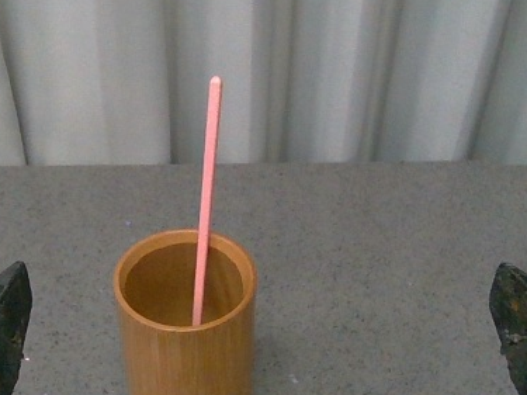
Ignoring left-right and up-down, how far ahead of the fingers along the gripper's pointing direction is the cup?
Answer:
12.3 centimetres
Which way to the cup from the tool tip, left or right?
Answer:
Left
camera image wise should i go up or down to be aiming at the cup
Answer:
Down
